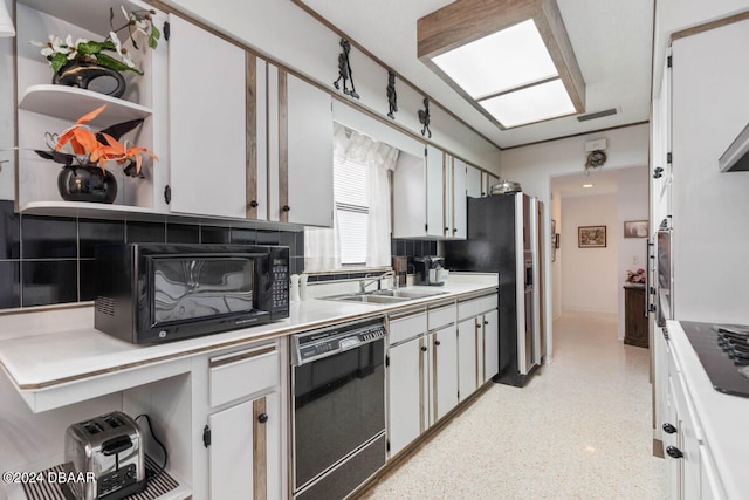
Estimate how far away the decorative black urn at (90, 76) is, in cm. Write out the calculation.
Opposite edges: (54, 74), (126, 89)
Real span ≈ 26.9 cm
Span in pixels = √((126 - 54)² + (89 - 74)²) = 74 px
Focal length ≈ 370 px
Distance = focal length × real span / span in pixels = 370 × 26.9 / 74 = 134.5 cm
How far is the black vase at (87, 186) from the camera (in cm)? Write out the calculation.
Opposite edges: (57, 181), (117, 185)
Real span ≈ 21.1 cm
Span in pixels = √((117 - 57)² + (185 - 181)²) = 60 px
Distance = focal length × real span / span in pixels = 370 × 21.1 / 60 = 130.1 cm
